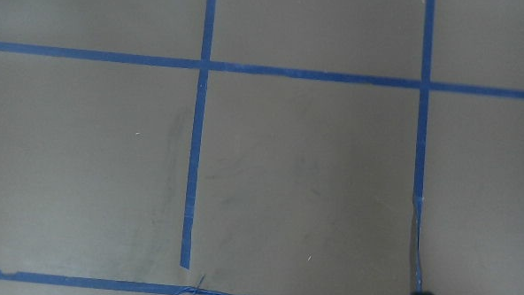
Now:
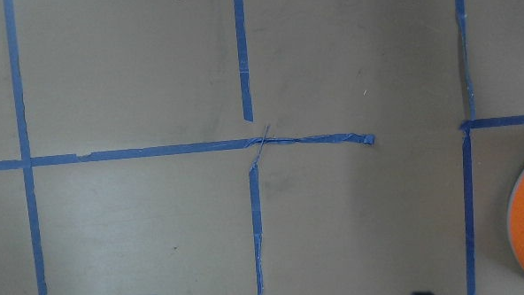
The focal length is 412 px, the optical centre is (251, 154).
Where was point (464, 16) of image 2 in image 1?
[421, 199]
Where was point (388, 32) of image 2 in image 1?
[341, 202]
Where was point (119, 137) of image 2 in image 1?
[49, 261]
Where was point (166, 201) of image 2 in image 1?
out of view
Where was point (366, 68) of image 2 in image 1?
[313, 234]
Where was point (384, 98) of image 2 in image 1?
[328, 269]
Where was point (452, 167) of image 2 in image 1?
out of view
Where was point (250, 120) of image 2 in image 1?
[186, 267]
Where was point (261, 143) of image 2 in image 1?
[193, 293]
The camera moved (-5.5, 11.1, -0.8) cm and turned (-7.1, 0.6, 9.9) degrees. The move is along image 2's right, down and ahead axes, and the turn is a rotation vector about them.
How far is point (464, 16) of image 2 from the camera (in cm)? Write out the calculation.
Same point in image 1: (421, 199)
Lens distortion: small
With the camera's turn undone = (421, 199) rotated by (7.1, -0.6, -9.9) degrees = (417, 119)
Disparity in y = 119 - 16 = 103 px
Pixels from centre = 119 - 154 = -35 px
Depth = (focal length · move down - pixels from centre · move ahead) / disparity = (412 · 11.1 - (-35) · (-0.8)) / 103 = (4573.2 - 28) / 103 = 4545.2 / 103 = 44.1 cm
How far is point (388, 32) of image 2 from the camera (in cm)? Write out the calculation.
Same point in image 1: (341, 202)
Lens distortion: small
With the camera's turn undone = (341, 202) rotated by (7.1, -0.6, -9.9) degrees = (339, 135)
Disparity in y = 135 - 32 = 103 px
Pixels from centre = 135 - 154 = -19 px
Depth = (focal length · move down - pixels from centre · move ahead) / disparity = (412 · 11.1 - (-19) · (-0.8)) / 103 = (4573.2 - 15.2) / 103 = 4558 / 103 = 44.3 cm
